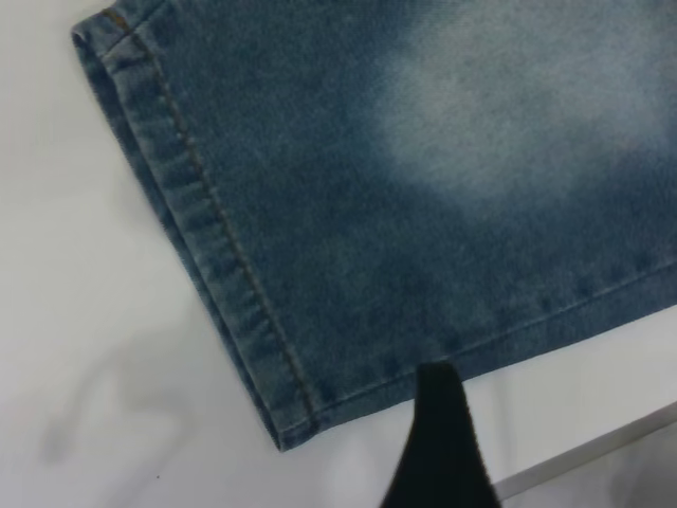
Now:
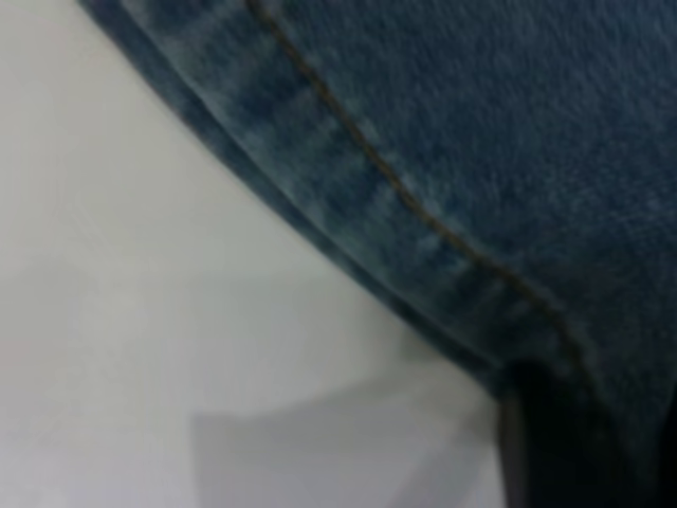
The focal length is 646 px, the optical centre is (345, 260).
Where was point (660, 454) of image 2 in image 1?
on the gripper
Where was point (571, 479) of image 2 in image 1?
on the gripper
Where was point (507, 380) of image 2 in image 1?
on the gripper
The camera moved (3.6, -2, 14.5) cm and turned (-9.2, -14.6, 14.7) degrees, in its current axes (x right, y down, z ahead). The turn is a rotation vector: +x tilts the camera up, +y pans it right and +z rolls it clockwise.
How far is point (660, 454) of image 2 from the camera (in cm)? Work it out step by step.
Same point in image 1: it moves with the camera, so can't triangulate
Estimated depth: about 10.3 cm
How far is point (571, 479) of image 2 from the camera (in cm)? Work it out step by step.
Same point in image 1: it moves with the camera, so can't triangulate
Estimated depth: about 8.7 cm
